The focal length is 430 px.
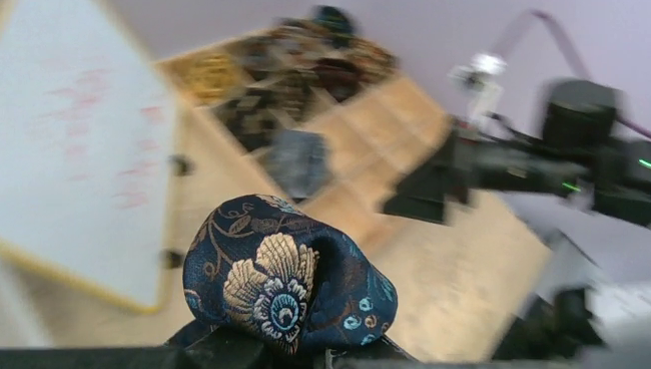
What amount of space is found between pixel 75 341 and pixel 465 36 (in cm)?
78.6

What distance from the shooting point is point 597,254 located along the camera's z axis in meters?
0.857

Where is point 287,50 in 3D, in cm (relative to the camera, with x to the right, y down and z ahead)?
(-6.9, -24.6, 80.4)

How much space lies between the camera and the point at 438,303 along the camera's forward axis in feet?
2.240

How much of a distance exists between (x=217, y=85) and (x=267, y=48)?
0.141 metres

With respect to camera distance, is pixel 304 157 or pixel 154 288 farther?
pixel 304 157

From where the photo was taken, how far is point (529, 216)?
908 millimetres

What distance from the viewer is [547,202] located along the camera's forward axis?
877 millimetres

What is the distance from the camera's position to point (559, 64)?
73.5 centimetres

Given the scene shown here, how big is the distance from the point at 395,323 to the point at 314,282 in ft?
1.927

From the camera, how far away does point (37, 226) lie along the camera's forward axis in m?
0.371

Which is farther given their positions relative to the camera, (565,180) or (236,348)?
(565,180)

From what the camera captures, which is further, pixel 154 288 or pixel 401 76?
pixel 401 76

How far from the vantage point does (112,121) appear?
510 mm

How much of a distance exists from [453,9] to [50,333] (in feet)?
2.641

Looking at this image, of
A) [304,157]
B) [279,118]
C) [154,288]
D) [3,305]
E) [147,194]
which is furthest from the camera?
[279,118]

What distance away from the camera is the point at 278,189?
63.9 cm

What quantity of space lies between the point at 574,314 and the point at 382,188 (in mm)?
335

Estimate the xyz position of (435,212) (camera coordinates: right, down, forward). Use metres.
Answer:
(0.116, 0.029, 0.452)

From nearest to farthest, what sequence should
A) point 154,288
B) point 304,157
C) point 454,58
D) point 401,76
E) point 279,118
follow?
1. point 154,288
2. point 304,157
3. point 279,118
4. point 454,58
5. point 401,76

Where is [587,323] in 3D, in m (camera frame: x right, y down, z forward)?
(0.355, 0.188, 0.566)

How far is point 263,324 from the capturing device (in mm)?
83

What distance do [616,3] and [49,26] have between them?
0.758 metres
